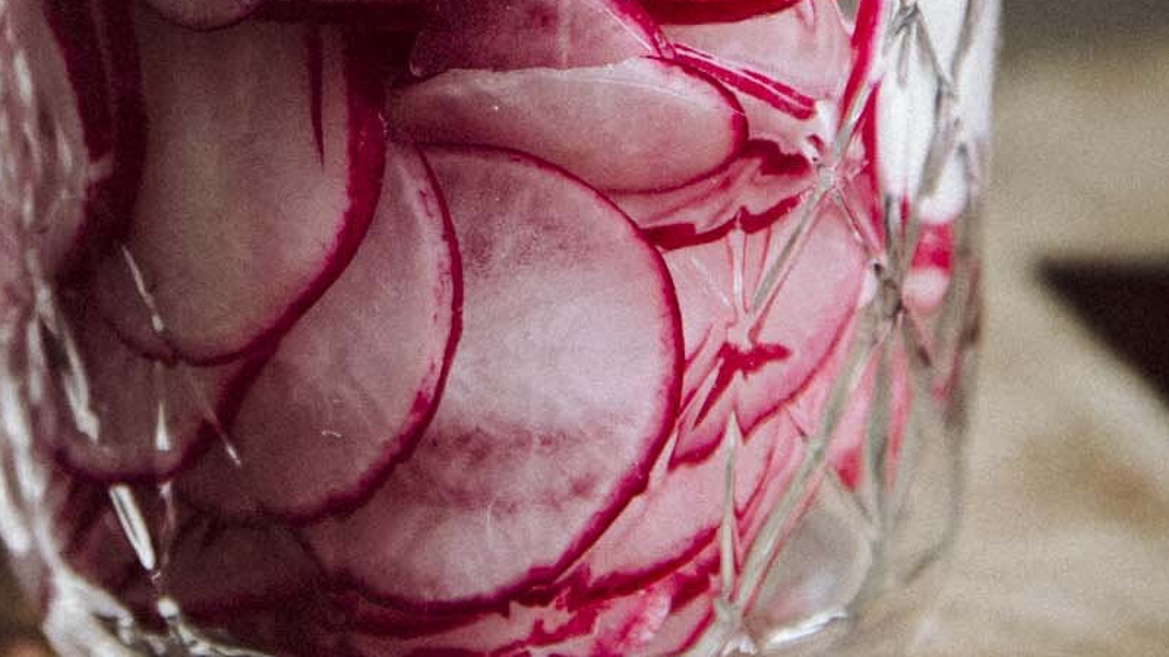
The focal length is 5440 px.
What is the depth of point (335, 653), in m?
0.345
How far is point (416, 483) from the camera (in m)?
0.335
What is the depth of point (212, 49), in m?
0.331
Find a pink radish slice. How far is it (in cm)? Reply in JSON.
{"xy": [524, 395], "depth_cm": 33.1}
